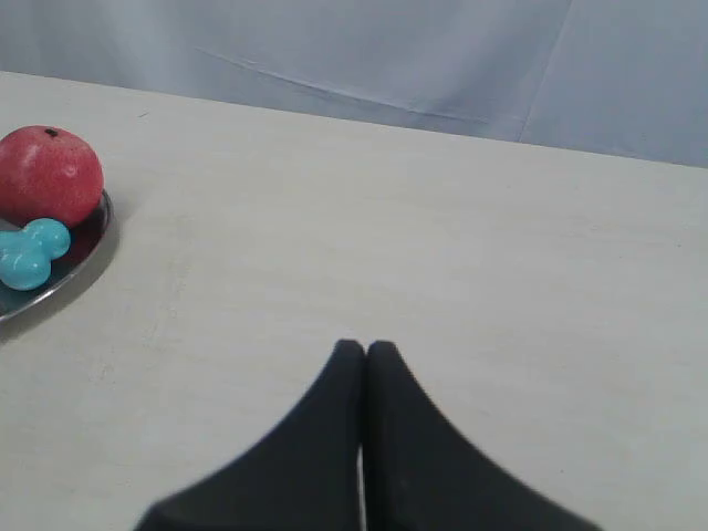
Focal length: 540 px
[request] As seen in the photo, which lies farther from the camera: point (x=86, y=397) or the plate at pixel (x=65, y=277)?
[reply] the plate at pixel (x=65, y=277)
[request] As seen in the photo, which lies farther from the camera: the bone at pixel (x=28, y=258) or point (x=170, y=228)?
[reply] point (x=170, y=228)
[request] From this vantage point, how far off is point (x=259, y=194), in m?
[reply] 0.515 m
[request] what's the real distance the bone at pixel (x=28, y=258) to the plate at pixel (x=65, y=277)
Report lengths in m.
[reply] 0.026 m
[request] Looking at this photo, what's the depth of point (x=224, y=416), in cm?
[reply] 31.4 cm
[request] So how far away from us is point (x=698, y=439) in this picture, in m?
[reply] 0.320 m
